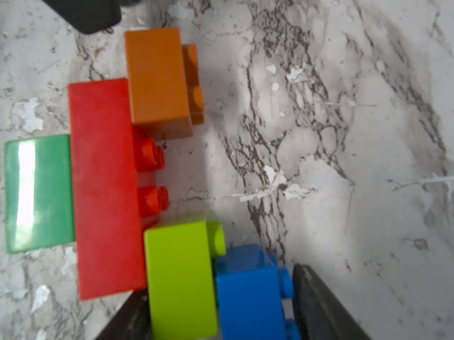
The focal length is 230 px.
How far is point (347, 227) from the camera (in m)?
0.109
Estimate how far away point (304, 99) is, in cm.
11.7
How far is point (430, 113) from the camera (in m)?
0.121
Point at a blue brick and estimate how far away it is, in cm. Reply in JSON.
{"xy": [254, 283], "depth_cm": 7.3}
